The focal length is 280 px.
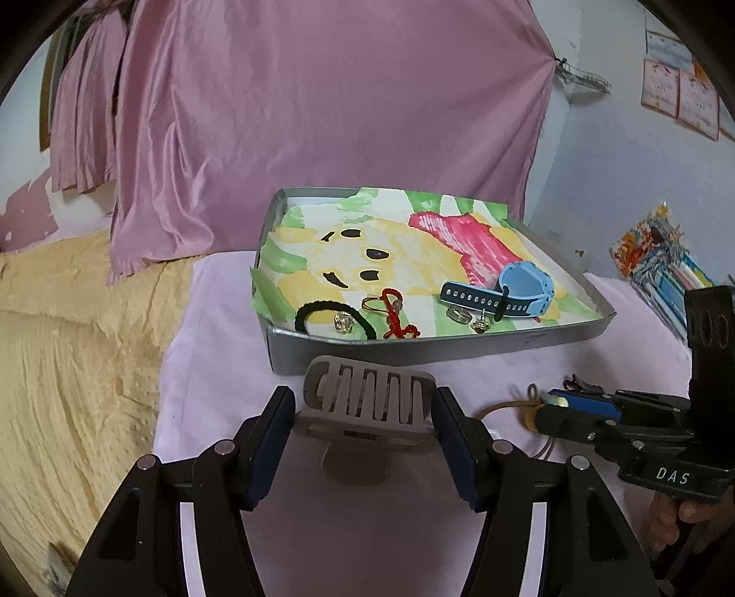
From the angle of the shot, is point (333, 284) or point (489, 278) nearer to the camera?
point (333, 284)

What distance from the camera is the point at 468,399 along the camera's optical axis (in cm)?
16.7

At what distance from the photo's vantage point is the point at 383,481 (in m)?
0.124

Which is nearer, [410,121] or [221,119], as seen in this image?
[221,119]

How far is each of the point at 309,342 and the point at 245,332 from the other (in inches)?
2.56

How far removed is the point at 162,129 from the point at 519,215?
1.428 m

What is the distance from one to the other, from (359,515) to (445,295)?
0.165 metres

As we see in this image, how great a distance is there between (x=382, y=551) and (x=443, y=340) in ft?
0.383

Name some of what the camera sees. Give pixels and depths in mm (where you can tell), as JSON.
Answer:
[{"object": "blue watch", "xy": [518, 291]}, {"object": "black hair tie", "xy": [321, 317]}, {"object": "yellow blanket", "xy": [69, 345]}, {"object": "grey metal tray", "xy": [459, 345], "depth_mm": 166}, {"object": "red cord", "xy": [397, 317]}]

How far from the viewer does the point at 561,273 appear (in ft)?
0.990

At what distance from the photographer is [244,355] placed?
0.165 m

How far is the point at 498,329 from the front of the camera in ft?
0.700

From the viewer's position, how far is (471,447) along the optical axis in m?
0.076

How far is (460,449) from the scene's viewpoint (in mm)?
79

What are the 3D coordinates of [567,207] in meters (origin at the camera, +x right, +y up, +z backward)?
(0.978, 0.541, -1.019)

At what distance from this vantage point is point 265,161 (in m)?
0.716

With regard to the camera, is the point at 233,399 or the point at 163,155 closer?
the point at 233,399

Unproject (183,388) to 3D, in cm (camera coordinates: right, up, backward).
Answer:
(-10.5, -4.0, -13.9)
